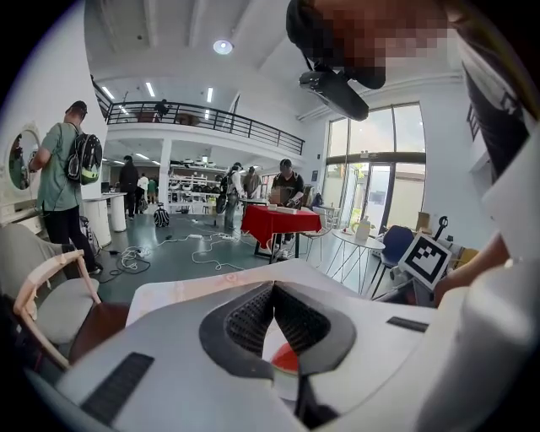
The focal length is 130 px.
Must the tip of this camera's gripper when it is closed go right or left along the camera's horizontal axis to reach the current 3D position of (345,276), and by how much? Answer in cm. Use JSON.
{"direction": "right", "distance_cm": 103.6}

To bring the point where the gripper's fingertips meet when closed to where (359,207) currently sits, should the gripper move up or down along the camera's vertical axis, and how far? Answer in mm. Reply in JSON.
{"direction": "up", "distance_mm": 437}

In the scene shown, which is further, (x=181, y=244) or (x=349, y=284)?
(x=181, y=244)

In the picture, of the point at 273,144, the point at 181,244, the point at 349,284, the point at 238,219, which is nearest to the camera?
the point at 349,284

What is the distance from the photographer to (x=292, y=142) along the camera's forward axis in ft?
16.407

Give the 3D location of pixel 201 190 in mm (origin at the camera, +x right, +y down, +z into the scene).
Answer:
(-2250, -892, 3714)

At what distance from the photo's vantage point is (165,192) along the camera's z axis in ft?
9.952

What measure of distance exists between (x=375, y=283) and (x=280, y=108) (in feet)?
21.128

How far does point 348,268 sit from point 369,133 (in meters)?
4.315

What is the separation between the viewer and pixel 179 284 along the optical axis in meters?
0.303

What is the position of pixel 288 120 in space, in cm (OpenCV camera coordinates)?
(68.2, -422.8, 470.4)

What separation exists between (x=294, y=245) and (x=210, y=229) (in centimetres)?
178.4

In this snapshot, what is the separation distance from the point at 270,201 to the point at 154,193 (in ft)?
22.496

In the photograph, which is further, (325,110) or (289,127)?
(289,127)

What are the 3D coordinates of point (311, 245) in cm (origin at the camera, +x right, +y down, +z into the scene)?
(79.9, 56.1, 250.0)

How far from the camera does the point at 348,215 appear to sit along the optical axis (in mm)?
4331

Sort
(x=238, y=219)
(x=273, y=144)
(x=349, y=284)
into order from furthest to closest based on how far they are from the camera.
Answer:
(x=273, y=144), (x=238, y=219), (x=349, y=284)

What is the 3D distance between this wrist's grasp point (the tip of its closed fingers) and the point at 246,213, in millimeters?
1666

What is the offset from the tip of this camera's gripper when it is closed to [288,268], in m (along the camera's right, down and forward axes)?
(0.054, 0.145, 0.372)

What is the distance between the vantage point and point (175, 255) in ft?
4.726

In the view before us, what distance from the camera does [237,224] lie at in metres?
3.333

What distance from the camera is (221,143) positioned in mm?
3548

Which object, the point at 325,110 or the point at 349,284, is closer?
the point at 349,284

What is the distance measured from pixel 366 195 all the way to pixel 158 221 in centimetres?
560.0

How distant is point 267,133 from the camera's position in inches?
174.85

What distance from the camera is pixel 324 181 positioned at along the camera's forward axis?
4773 millimetres

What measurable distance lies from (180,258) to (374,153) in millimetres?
5318
